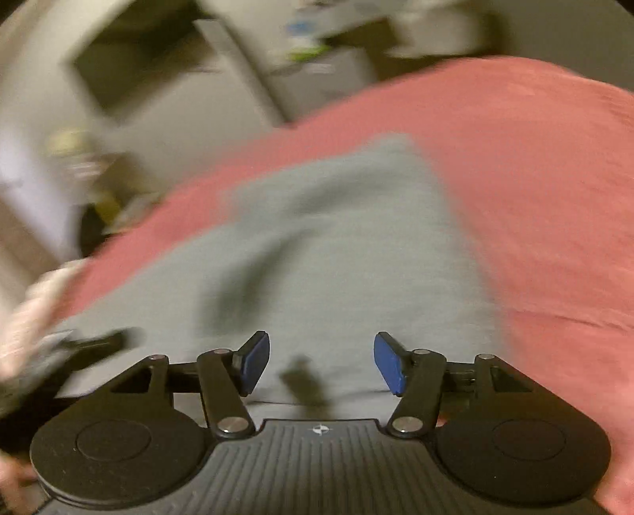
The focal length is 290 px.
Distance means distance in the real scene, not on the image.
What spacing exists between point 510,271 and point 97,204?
7.783 ft

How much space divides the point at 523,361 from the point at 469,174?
190 mm

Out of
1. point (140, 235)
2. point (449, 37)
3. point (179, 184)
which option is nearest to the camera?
point (140, 235)

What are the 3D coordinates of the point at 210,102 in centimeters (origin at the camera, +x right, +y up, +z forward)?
(-68.9, 104.3, 149.3)

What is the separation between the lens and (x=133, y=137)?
1.518 m

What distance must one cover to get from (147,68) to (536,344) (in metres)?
1.998

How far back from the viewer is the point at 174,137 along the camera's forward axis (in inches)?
62.79

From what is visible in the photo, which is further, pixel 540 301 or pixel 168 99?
pixel 168 99

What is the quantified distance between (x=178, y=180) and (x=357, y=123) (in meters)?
1.762

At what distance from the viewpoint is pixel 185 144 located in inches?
64.91

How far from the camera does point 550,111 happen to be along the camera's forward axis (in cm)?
25.5

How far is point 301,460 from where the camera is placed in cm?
4.8

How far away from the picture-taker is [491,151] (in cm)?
26.0

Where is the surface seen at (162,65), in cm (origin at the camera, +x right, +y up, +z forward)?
(-93.2, 119.8, 120.8)

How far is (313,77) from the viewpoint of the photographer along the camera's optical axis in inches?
44.37

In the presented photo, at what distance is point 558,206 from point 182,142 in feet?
6.538

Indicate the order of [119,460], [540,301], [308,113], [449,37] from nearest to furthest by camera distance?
[119,460], [540,301], [449,37], [308,113]

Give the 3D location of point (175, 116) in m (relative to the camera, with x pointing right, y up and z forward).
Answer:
(-0.930, 0.985, 1.503)

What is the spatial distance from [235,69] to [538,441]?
162.7cm

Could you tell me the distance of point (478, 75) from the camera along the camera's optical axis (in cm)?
38.8

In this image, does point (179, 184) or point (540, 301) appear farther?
point (179, 184)

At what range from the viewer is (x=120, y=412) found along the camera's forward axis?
52 millimetres

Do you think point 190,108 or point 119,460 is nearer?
point 119,460
